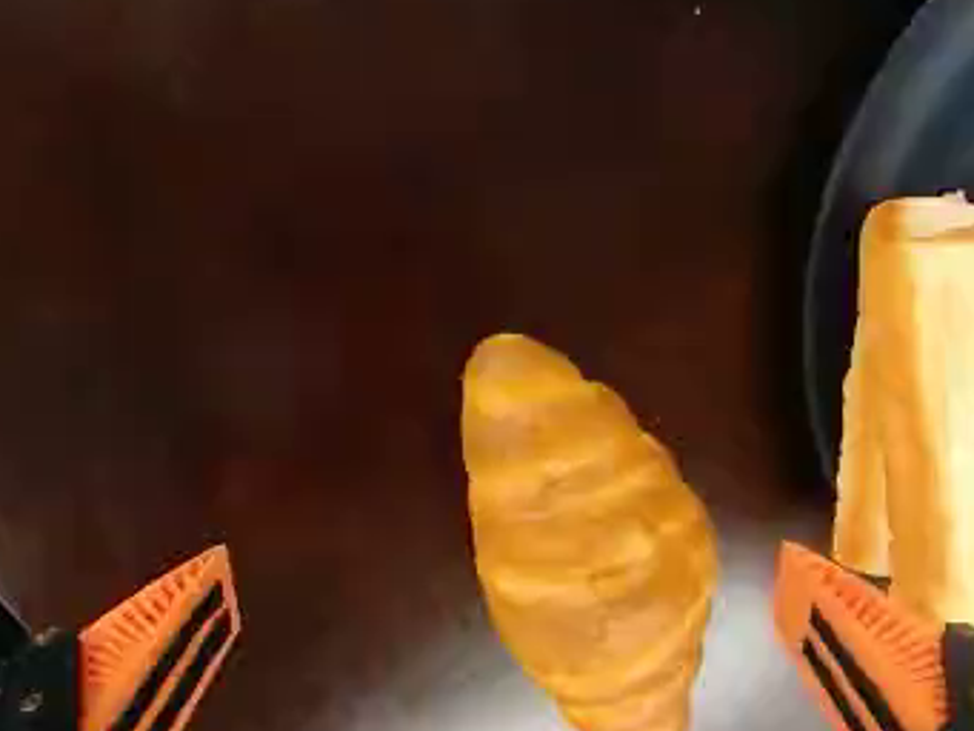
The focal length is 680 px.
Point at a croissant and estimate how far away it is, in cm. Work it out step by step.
Pixel: (586, 526)
Edges: (477, 567), (712, 538)
Size in the image = √((712 - 477)² + (567 - 538)²) = 237 px
Real size ≈ 6.6 cm
Depth = focal length · real size / size in the image = 680 · 6.6 / 237 = 18.9 cm
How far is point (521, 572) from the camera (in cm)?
18.0
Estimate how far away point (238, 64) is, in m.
0.179
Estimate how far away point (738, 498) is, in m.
0.229
